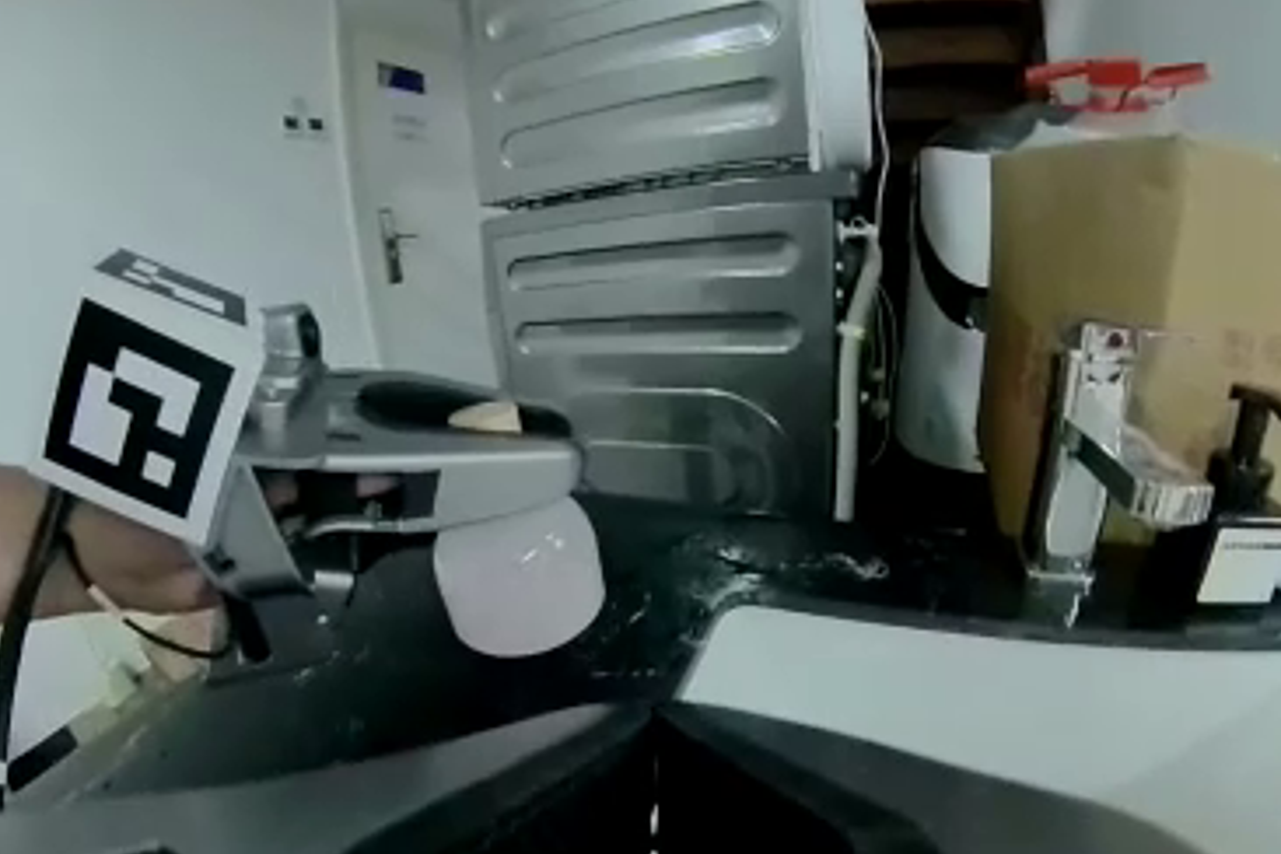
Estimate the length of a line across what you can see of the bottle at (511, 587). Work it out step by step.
Actual size: about 7.2 cm
Edges: (446, 607), (600, 560)
Apparent size = sqrt((600 - 446)^2 + (607 - 560)^2) = 161 px
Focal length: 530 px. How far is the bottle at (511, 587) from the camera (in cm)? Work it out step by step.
Depth = focal length * actual size / apparent size = 530 * 7.2 / 161 = 23.7 cm
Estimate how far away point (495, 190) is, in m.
0.690
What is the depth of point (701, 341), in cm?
65.9
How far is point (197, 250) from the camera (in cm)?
139.9
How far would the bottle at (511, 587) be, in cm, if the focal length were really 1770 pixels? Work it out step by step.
Depth = focal length * actual size / apparent size = 1770 * 7.2 / 161 = 79.2 cm
